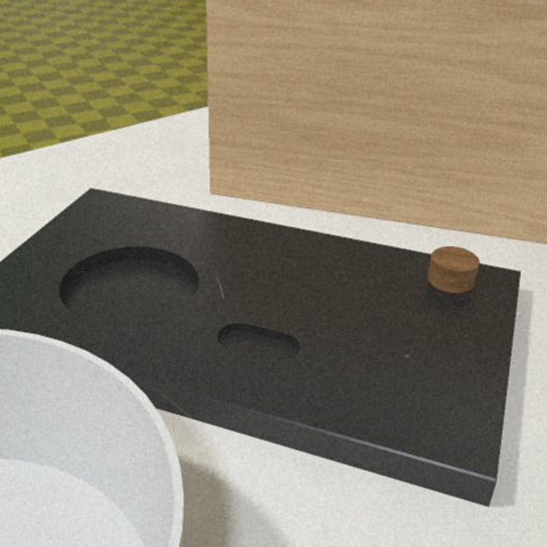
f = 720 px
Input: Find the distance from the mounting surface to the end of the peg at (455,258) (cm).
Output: 0.9
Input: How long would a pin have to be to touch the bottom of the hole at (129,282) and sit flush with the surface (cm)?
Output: 0.6
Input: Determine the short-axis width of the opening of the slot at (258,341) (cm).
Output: 1.4
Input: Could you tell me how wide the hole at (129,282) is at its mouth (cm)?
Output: 5.0
